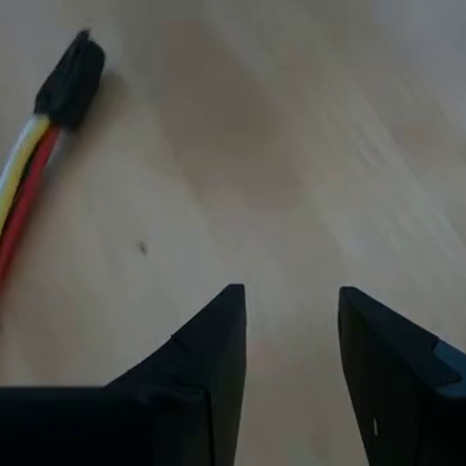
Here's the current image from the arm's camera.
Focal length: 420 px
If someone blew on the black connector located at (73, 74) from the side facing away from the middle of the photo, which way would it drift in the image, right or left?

Right

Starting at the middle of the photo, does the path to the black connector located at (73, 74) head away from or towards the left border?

Towards

